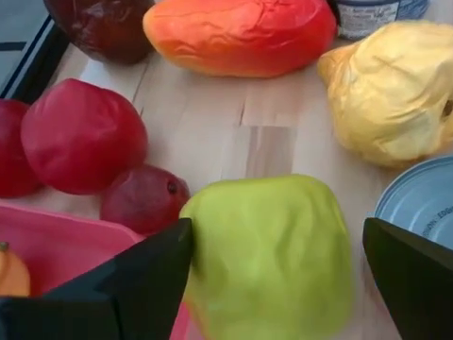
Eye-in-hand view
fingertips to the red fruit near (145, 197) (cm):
7.8
